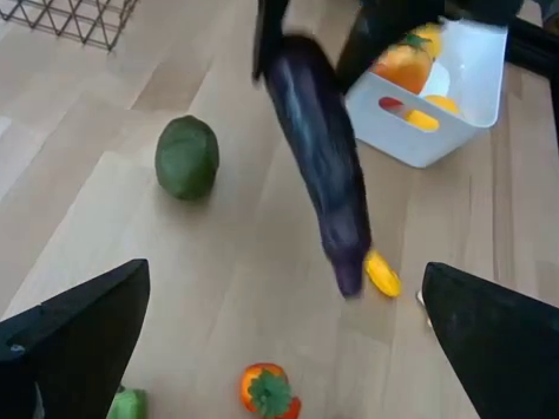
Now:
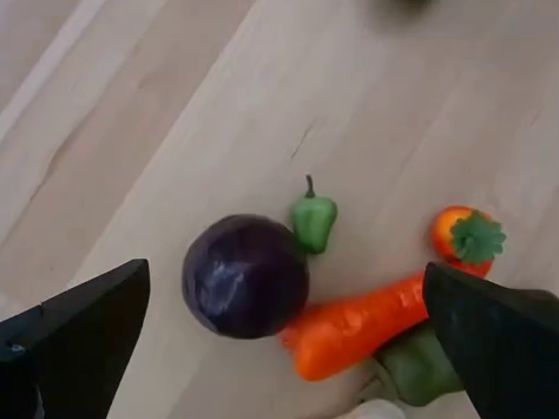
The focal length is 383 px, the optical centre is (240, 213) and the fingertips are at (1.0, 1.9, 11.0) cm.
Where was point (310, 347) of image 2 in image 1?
out of view
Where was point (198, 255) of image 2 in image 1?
out of view
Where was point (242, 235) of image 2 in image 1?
out of view
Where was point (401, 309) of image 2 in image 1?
out of view
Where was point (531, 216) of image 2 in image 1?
[325, 354]
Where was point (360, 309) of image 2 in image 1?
out of view
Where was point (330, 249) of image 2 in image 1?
out of view
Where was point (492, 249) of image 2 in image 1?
[285, 399]
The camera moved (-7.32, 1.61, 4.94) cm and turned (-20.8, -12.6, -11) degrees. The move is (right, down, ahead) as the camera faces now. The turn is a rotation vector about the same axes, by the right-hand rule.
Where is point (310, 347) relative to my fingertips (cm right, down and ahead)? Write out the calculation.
In image 1: out of view, so can't triangulate
Depth ~ 20.7 cm
Right of the camera = (x - centre x) * depth / focal length = (310 - 240) * 20.7 / 383 = 3.8 cm
Down from the camera = (y - centre y) * depth / focal length = (347 - 213) * 20.7 / 383 = 7.2 cm
From the fingertips = (right, down, depth) - fingertips = (3.8, 7.2, 20.7) - (1.0, 1.9, 11.0) = (2.8, 5.3, 9.7) cm
Would the fingertips close on that exact spot? no
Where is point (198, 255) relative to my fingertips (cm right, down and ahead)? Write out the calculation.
In image 1: out of view, so can't triangulate
Depth ~ 20.3 cm
Right of the camera = (x - centre x) * depth / focal length = (198 - 240) * 20.3 / 383 = -2.2 cm
Down from the camera = (y - centre y) * depth / focal length = (255 - 213) * 20.3 / 383 = 2.2 cm
From the fingertips = (right, down, depth) - fingertips = (-2.2, 2.2, 20.3) - (1.0, 1.9, 11.0) = (-3.2, 0.3, 9.3) cm
Would the fingertips close on that exact spot? no
